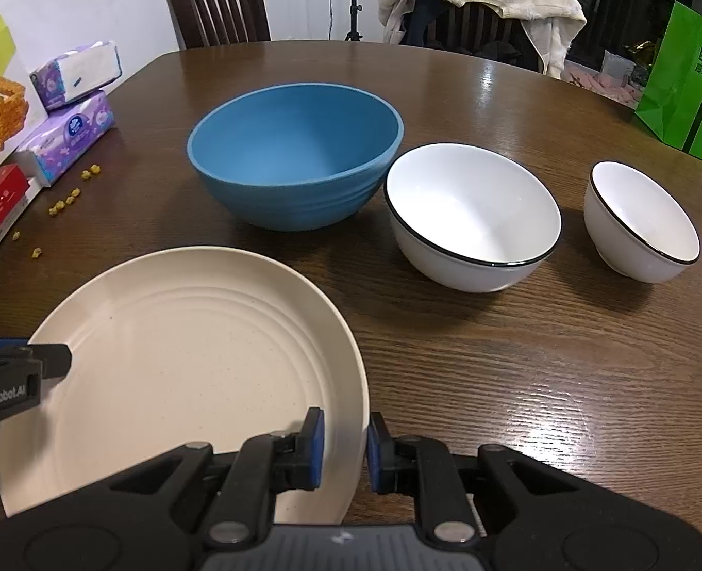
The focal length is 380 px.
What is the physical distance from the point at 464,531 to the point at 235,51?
2.374 feet

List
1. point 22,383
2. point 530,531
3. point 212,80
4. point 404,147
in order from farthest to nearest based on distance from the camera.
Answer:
point 212,80, point 404,147, point 22,383, point 530,531

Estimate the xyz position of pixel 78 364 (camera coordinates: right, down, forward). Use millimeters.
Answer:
(-147, 38, 164)

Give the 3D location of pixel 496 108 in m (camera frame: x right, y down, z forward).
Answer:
(0.183, -0.230, 0.426)

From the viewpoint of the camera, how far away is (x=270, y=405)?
0.162 metres

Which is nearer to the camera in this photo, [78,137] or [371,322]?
[371,322]

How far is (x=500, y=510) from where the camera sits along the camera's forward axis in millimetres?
63

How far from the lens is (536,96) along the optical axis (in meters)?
0.474

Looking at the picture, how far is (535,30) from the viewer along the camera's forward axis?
0.967 m

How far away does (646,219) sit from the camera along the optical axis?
26.9cm

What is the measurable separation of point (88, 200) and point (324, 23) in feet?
5.019

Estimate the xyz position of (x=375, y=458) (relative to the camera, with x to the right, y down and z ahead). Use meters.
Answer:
(0.007, 0.046, 0.096)

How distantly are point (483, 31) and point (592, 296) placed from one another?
4.019 feet

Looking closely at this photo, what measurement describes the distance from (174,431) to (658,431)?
29.7 centimetres

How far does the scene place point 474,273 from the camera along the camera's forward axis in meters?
0.195

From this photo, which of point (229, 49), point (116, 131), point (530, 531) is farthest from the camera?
point (229, 49)

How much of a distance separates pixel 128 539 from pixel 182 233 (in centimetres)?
26.7

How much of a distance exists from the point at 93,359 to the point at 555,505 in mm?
209

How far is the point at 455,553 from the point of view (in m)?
0.046

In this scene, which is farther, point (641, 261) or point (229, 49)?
point (229, 49)

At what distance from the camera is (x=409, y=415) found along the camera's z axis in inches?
7.70

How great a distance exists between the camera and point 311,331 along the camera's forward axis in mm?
176
